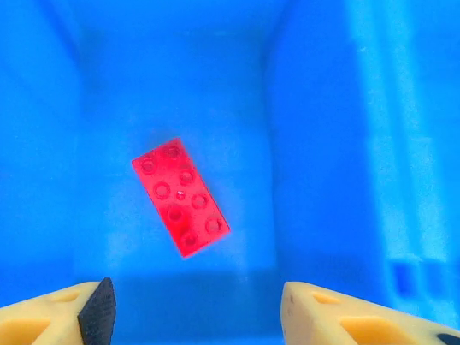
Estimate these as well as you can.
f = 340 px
Q: To push the blue bin at 304,86 aside, should the gripper travel along the left or right part of the frame?
A. right
B. left
A: A. right
Q: From the middle of the image, which direction, right or left, should a sideways sweep go so that it meets the blue bin at 304,86 on its way to the border?
A. left
B. right
A: B. right
